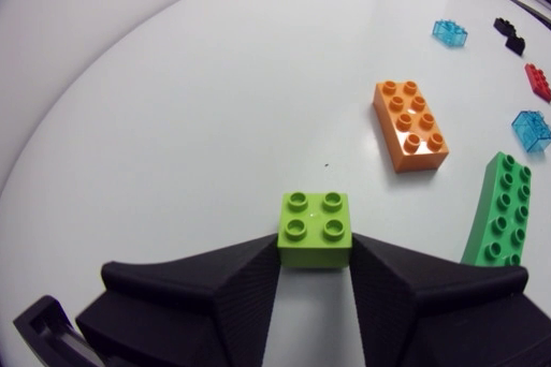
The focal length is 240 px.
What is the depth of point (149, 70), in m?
0.227
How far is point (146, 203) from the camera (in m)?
0.140
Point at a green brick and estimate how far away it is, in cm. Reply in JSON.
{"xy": [316, 237], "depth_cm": 10.6}
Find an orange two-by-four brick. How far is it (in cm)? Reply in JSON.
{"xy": [418, 149], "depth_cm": 13.0}
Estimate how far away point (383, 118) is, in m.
0.155
